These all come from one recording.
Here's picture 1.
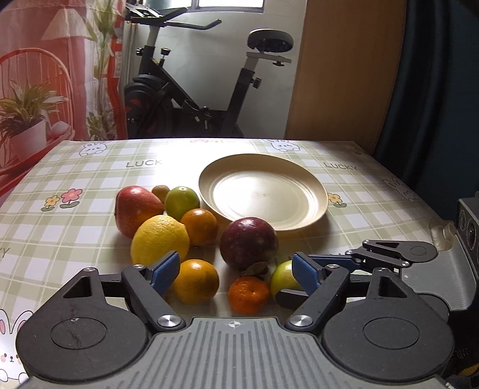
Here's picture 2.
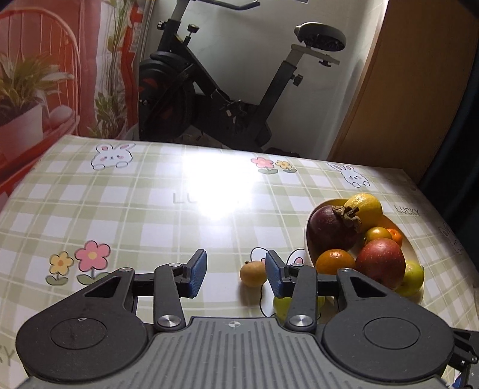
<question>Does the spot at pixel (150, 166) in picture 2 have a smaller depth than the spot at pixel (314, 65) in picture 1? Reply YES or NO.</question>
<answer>YES.</answer>
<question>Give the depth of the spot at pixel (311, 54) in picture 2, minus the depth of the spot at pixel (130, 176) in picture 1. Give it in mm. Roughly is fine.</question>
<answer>337 millimetres.</answer>
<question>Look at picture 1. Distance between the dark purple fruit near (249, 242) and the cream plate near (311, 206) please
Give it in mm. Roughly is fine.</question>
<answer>Roughly 160 millimetres.</answer>
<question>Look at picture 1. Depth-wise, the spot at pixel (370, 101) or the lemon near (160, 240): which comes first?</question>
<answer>The lemon near (160, 240).</answer>
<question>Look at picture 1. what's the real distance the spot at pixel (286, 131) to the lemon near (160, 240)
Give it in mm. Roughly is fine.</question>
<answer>Roughly 628 millimetres.</answer>
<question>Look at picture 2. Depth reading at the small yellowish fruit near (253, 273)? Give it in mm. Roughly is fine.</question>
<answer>Roughly 199 millimetres.</answer>
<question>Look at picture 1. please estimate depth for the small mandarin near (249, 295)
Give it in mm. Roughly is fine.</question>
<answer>Roughly 184 millimetres.</answer>
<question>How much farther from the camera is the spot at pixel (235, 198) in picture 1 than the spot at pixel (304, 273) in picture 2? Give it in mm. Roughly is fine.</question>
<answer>236 millimetres.</answer>
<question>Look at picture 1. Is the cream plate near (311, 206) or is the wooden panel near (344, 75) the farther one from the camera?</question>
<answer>The wooden panel.</answer>
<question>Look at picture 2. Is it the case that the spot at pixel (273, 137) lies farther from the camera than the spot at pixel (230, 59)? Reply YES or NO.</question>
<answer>YES.</answer>
